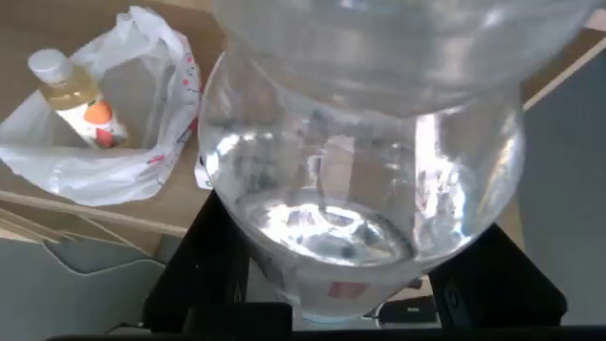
what is distance of the point at (x=1, y=147) to the camera
Somewhere near 42.5 centimetres.
Which is nearer to the camera, would you say: the point at (x=585, y=172) or the point at (x=92, y=60)?
That would be the point at (x=92, y=60).
Can you tell how far the point at (x=510, y=223) is from the camera?
It's about 54.7 centimetres away.
Under 20 centimetres from the camera, the point at (x=47, y=116)?
no
Distance from the point at (x=92, y=60) to the point at (x=1, y=147)?
Just about 19.6 centimetres.
